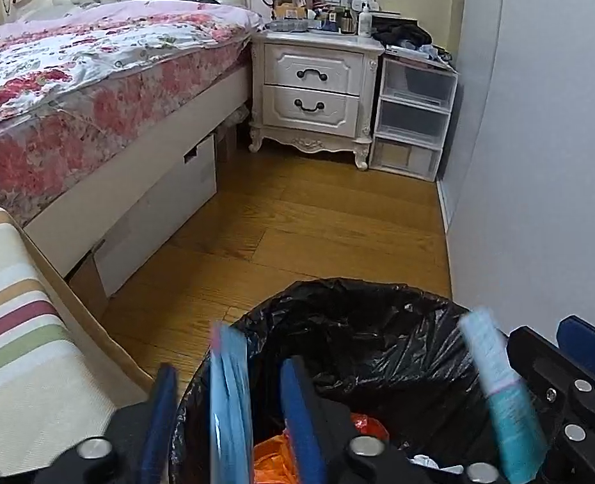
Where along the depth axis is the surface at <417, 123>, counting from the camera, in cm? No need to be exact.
Approximately 160 centimeters.
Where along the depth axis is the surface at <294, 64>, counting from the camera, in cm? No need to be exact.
Approximately 151 centimeters.
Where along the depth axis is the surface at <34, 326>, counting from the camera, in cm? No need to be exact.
Approximately 15 centimeters.
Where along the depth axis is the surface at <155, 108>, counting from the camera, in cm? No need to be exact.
Approximately 94 centimeters.
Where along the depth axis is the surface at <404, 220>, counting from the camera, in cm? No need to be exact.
Approximately 145 centimeters.
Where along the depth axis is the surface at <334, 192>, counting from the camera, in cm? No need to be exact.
Approximately 156 centimeters.
